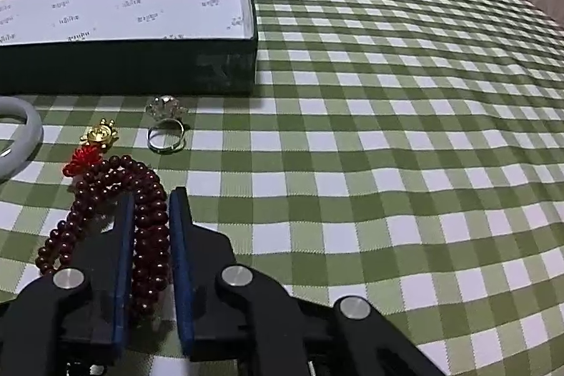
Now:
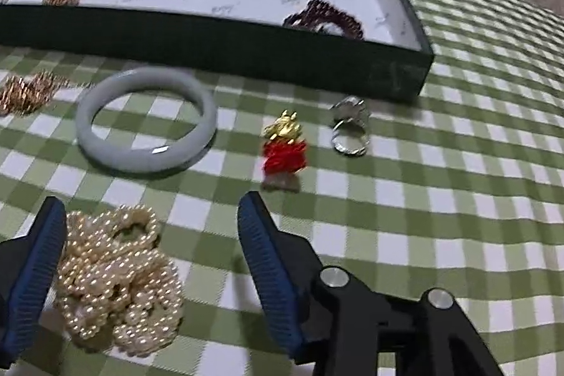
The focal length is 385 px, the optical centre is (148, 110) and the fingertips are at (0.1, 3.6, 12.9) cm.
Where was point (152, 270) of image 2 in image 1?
out of view
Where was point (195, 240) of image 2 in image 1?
[4, 238]
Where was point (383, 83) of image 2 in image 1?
[210, 78]
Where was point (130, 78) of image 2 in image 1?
out of view
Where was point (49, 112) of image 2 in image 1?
out of view
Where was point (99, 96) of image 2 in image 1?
out of view
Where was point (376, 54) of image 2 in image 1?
[199, 50]
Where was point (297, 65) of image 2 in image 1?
[121, 76]
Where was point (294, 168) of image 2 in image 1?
[90, 169]
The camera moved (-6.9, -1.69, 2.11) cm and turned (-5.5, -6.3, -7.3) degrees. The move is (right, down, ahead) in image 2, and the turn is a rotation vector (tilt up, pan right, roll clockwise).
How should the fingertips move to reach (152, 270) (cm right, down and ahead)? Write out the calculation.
Same point in image 1: out of view, so can't triangulate
Estimated depth ≈ 12.4 cm
Right of the camera ≈ 0.1 cm
Down from the camera ≈ 5.5 cm
Offset = (right, down, depth) - fingertips = (0.1, 5.5, 12.4) - (0.1, 3.6, 12.9) = (0.0, 1.9, -0.5) cm
If I closed now, would that point be between the fingertips? maybe
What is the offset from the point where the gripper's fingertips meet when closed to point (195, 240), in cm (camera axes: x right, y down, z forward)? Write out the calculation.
Same point in image 1: (4, 238)
Lens distortion: too large to triangulate
Estimated depth ≈ 14.1 cm
Right of the camera ≈ 1.8 cm
Down from the camera ≈ 5.0 cm
Offset = (right, down, depth) - fingertips = (1.8, 5.0, 14.1) - (0.1, 3.6, 12.9) = (1.7, 1.4, 1.2) cm
If I closed now, would that point be between the fingertips? maybe
